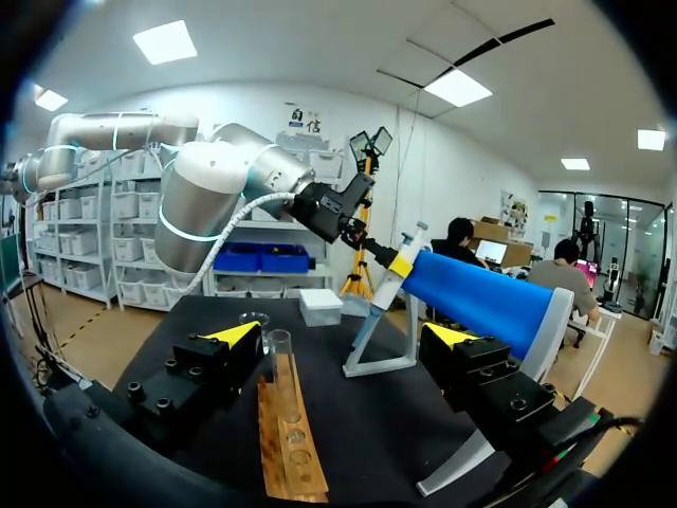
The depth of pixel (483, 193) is 10.5 feet.
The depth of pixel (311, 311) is 1.9 feet.
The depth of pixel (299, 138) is 7.4 feet.
